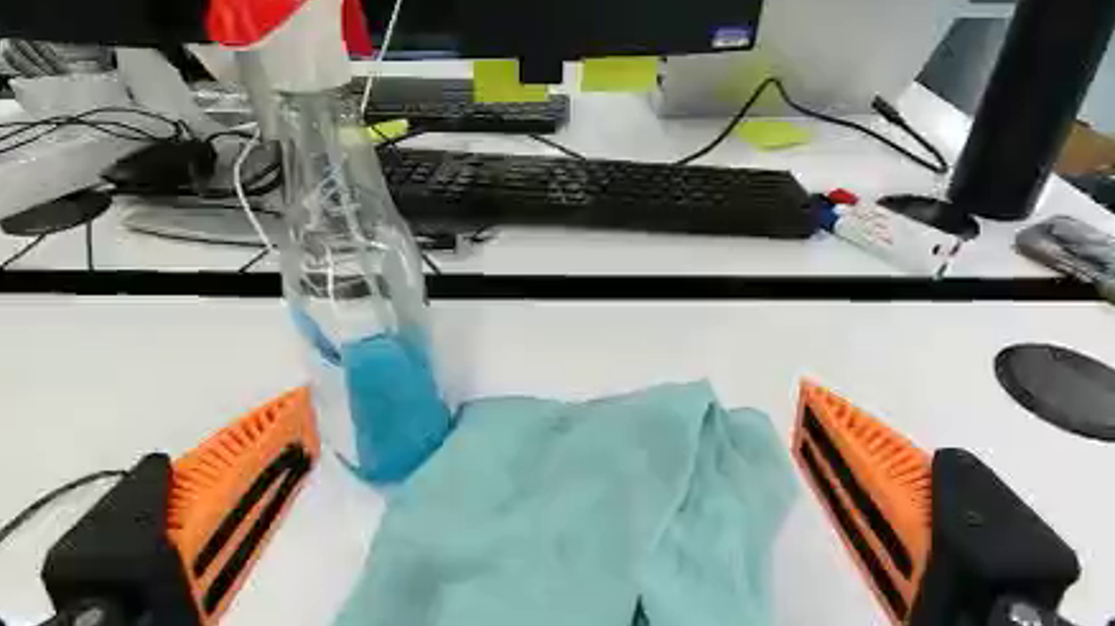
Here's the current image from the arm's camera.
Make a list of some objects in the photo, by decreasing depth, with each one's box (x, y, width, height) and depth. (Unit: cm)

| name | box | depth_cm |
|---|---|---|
| black keyboard | [364, 76, 206, 59] | 78.0 |
| yellow sticky note | [736, 120, 76, 30] | 74.7 |
| yellow sticky note | [580, 56, 79, 36] | 61.6 |
| yellow sticky note | [473, 59, 74, 45] | 58.8 |
| black round disc | [0, 188, 112, 51] | 58.1 |
| black round disc | [878, 193, 102, 49] | 57.8 |
| black keyboard | [379, 148, 441, 91] | 56.1 |

